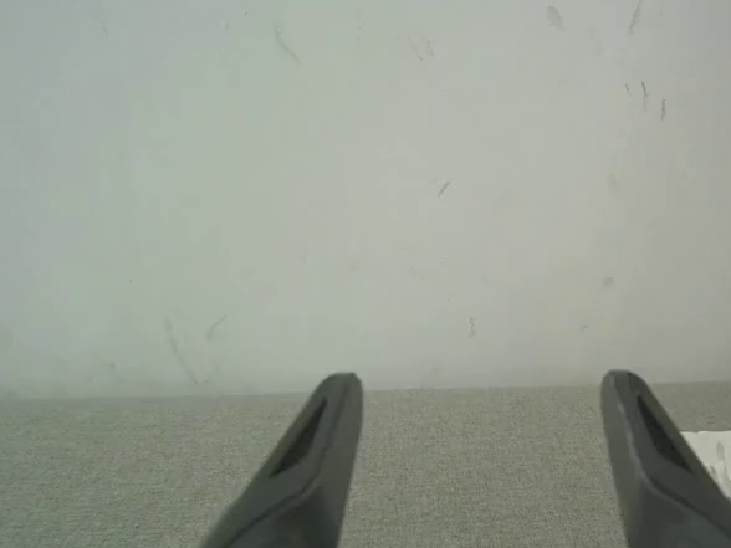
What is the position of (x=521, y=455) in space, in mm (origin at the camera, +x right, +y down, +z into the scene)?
(90, 107, 351)

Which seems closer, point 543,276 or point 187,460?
point 187,460

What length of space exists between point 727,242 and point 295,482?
21.66 inches

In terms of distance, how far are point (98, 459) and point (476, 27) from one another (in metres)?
0.39

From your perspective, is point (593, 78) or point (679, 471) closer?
point (679, 471)

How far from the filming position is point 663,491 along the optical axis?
0.235ft

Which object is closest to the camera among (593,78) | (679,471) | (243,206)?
(679,471)

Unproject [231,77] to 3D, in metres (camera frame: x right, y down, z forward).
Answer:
(-0.097, -0.148, 0.503)

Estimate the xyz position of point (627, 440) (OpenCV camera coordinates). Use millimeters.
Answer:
(37, 24, 83)

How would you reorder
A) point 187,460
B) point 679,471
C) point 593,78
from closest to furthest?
point 679,471
point 187,460
point 593,78

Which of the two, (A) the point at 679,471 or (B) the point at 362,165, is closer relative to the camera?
(A) the point at 679,471

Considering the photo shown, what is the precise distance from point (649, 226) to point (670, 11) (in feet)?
0.58

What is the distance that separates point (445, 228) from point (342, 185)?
9.2 centimetres

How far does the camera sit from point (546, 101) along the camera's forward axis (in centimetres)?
48.6

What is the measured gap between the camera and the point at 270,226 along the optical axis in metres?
0.55

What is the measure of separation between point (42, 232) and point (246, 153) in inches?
7.06

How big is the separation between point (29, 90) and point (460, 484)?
1.412 feet

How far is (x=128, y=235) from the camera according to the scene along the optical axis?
0.56 m

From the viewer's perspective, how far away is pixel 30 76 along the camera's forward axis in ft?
1.69

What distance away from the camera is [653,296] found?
0.54 metres

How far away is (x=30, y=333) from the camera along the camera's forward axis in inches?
23.49

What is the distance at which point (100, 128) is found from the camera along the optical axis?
52.6 centimetres

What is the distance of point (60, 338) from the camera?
1.959 feet
